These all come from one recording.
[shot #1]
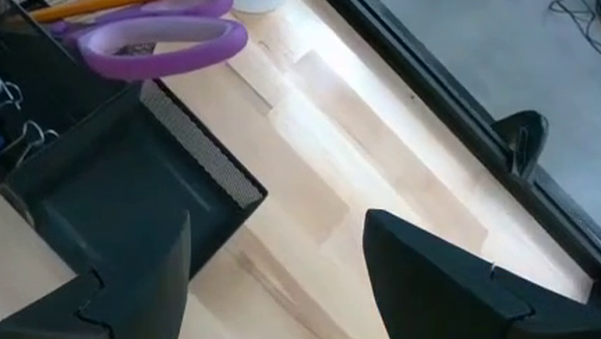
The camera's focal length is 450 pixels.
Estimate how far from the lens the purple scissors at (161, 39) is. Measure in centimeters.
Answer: The purple scissors at (161, 39) lie at roughly 18.9 centimetres from the camera.
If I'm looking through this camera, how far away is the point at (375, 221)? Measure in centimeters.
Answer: From the lens, the point at (375, 221) is about 10.3 centimetres away.
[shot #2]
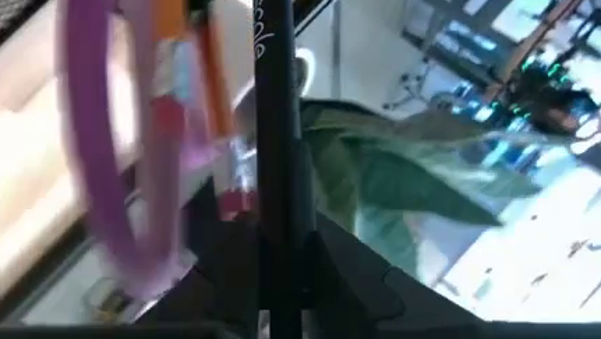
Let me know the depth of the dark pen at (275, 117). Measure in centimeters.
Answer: The dark pen at (275, 117) is at a depth of 9.8 centimetres.
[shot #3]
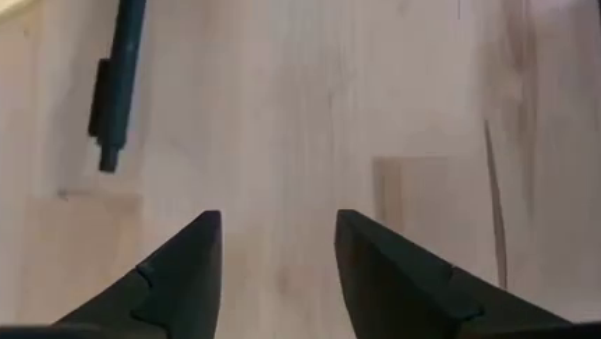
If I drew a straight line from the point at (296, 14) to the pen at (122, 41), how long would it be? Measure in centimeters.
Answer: The pen at (122, 41) lies at a distance from the point at (296, 14) of about 6.9 centimetres.
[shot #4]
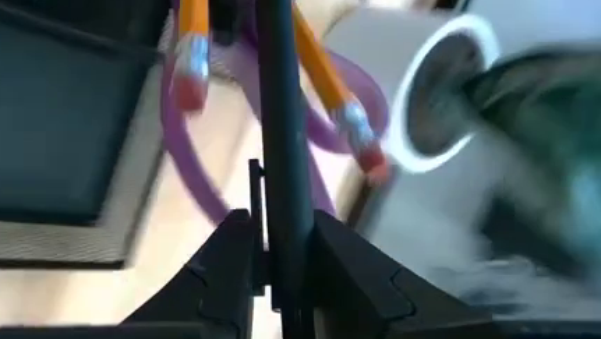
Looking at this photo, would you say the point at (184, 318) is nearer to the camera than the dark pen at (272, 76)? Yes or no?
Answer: Yes
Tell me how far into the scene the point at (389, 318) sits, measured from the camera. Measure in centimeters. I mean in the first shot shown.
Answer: In camera coordinates, the point at (389, 318) has a depth of 9.6 centimetres.
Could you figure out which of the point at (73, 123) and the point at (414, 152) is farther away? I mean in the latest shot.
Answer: Comparing the point at (73, 123) with the point at (414, 152), the object at greater depth is the point at (414, 152).
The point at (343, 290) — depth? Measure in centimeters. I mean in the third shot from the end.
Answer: The picture puts the point at (343, 290) at a depth of 7.1 centimetres.
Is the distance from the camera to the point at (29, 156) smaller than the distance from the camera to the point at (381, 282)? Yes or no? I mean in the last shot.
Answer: No
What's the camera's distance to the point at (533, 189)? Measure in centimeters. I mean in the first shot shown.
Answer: The camera is separated from the point at (533, 189) by 43.7 centimetres.
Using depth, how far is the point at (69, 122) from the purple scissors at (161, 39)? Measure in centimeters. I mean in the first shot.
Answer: The direct distance between the point at (69, 122) and the purple scissors at (161, 39) works out to 10.6 centimetres.
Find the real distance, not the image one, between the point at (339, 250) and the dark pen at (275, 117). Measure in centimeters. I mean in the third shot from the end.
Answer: The direct distance between the point at (339, 250) and the dark pen at (275, 117) works out to 3.2 centimetres.
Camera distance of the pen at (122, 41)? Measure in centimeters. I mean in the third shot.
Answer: Along the camera's viewing axis, the pen at (122, 41) is 16.6 centimetres out.
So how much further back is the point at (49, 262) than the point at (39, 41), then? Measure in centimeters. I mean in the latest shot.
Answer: The front-to-back separation from the point at (39, 41) back to the point at (49, 262) is 4.4 centimetres.
